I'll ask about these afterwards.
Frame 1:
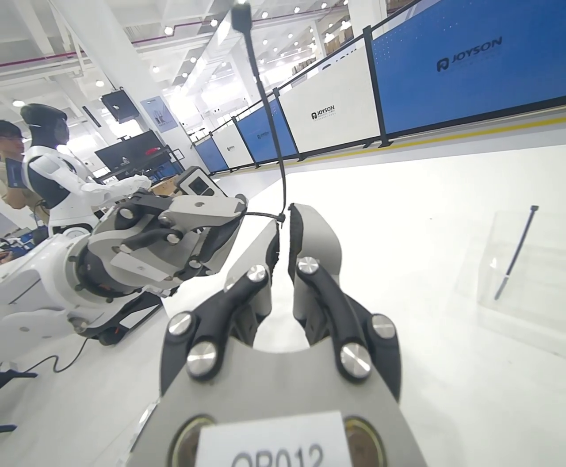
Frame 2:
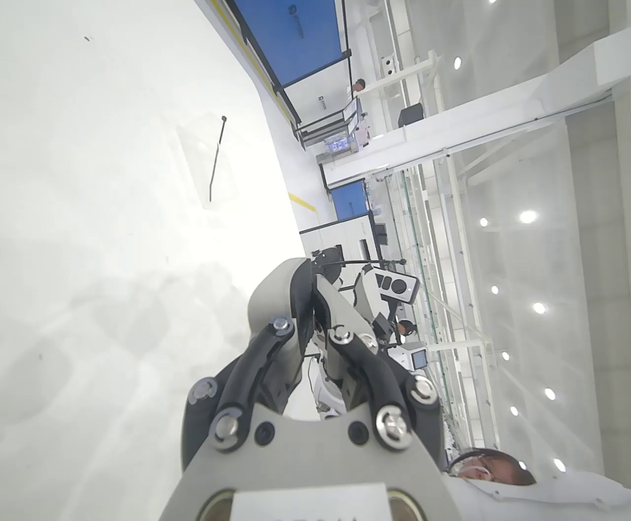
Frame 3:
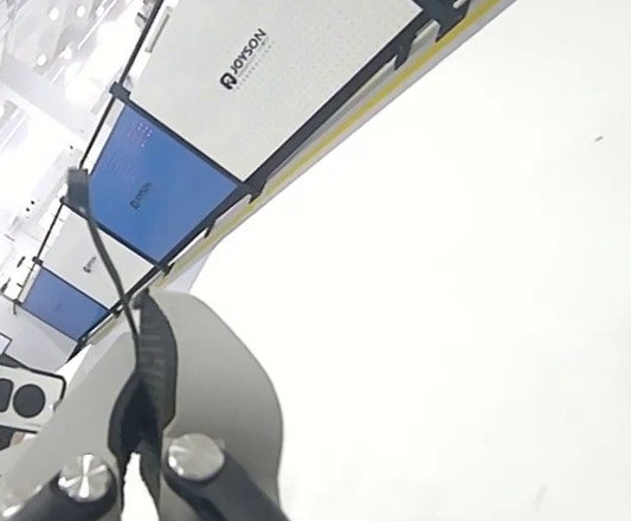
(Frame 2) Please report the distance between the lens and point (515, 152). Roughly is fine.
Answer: 111 inches
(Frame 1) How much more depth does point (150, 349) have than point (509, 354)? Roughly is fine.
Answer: 45 inches
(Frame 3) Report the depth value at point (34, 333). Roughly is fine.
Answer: 199 inches
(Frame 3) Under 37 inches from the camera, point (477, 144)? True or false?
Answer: true
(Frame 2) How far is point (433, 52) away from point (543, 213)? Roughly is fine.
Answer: 119 inches
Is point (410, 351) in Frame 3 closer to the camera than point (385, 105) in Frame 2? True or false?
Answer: true
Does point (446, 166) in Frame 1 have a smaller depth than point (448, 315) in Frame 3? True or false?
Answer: false
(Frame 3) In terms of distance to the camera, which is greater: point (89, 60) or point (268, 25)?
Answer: point (89, 60)
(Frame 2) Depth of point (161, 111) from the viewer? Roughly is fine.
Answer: 9 inches
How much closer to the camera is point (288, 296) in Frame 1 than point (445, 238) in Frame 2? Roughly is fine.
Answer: 167 inches
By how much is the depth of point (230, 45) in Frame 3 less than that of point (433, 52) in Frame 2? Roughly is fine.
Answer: 25 inches
